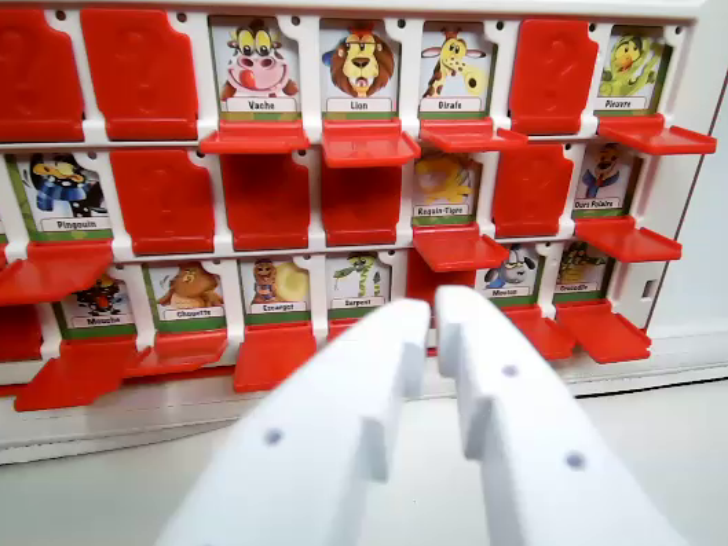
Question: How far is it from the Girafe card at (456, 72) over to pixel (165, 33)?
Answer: Roughly 89 millimetres

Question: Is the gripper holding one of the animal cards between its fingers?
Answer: No, the gripper isn't holding any of the cards.

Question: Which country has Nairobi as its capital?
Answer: Kenya

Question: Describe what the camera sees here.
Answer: A white game board with rows of red flaps stands on a white surface. Some flaps are folded down to show cartoon animal cards with French names, while others are still up. Two white gripper fingers reach in from the bottom of the view.

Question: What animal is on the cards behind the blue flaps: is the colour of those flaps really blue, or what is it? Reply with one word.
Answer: Red

